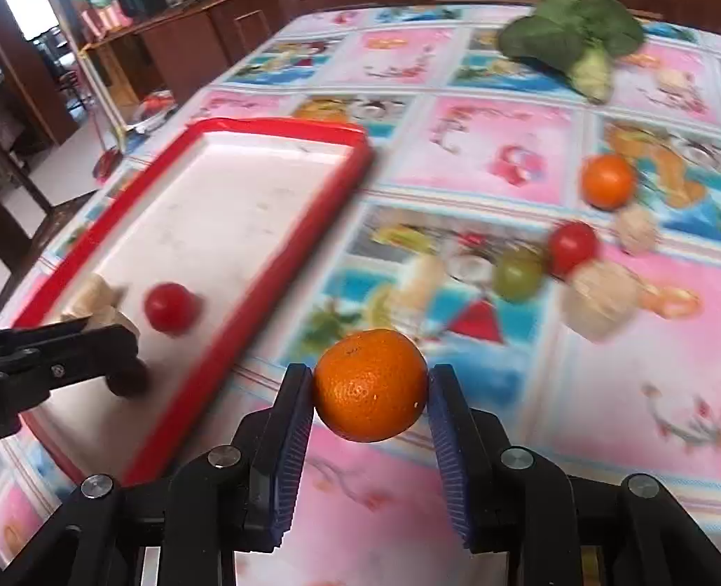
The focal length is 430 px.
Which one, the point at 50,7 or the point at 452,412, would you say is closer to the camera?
the point at 452,412

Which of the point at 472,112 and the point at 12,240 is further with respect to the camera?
the point at 12,240

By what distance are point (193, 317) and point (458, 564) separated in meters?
0.204

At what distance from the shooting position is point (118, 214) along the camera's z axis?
33.1 cm

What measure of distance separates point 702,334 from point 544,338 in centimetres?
9.1

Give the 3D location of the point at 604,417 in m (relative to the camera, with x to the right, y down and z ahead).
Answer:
(0.110, 0.058, 0.167)

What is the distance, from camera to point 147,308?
23.9cm

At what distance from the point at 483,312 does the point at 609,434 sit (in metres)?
0.090

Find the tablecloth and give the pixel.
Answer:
(719, 427)

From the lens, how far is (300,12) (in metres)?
1.221

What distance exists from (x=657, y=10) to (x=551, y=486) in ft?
4.169

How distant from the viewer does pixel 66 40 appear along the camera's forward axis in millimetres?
1454

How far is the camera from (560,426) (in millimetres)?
171

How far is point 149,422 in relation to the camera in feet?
0.715

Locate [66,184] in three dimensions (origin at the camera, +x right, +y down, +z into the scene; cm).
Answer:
(-190.1, -66.2, 224.2)

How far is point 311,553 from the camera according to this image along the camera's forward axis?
0.535 feet

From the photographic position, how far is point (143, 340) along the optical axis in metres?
0.256

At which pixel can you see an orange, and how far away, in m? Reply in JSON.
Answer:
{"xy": [371, 383], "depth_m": 0.109}

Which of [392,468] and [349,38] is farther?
[349,38]
